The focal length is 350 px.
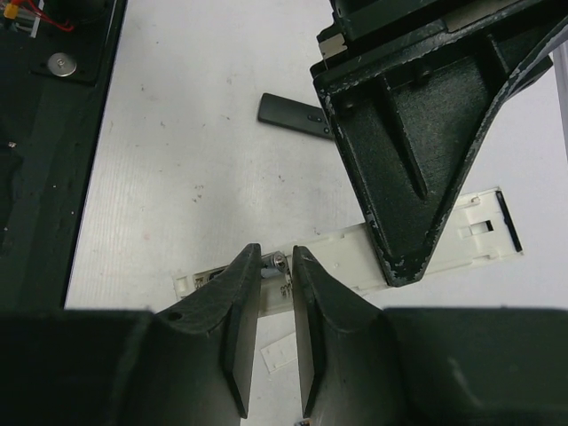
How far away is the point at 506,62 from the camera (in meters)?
0.119

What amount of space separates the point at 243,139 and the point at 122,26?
0.207 meters

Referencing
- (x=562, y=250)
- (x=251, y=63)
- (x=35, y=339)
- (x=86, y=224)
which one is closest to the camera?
(x=35, y=339)

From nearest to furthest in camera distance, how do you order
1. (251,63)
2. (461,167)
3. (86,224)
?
(461,167) → (86,224) → (251,63)

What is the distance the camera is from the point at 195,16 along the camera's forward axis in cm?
46.2

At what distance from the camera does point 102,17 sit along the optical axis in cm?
41.8

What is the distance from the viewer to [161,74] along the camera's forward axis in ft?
1.417

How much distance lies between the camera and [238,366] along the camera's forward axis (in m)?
0.072

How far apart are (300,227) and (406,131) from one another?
0.304 meters

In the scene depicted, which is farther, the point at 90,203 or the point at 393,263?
the point at 90,203

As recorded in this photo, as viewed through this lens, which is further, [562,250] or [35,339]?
[562,250]

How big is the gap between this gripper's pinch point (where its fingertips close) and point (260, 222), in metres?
0.273

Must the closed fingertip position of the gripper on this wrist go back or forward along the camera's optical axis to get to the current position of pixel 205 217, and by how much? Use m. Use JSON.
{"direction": "forward", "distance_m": 0.257}

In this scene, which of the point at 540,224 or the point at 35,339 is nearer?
the point at 35,339

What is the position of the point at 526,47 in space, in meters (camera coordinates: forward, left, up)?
(0.118, -0.084, 0.056)

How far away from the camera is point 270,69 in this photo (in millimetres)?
471

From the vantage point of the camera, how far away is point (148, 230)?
388mm

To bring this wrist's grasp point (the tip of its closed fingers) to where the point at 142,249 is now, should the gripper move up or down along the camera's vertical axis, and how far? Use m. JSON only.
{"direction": "down", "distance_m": 0.023}

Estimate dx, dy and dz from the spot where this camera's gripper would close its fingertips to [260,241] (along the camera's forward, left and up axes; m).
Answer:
(0.267, 0.023, -0.017)

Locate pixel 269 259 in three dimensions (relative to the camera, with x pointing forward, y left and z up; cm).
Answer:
(15.4, 0.6, -2.1)

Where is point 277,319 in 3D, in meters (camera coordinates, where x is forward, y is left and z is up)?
(0.401, 0.005, -0.123)

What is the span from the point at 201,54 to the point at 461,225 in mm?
417

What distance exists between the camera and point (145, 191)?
1.300ft

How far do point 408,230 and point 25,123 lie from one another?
42.4cm

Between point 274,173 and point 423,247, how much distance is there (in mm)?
320

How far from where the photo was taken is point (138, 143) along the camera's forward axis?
15.99 inches
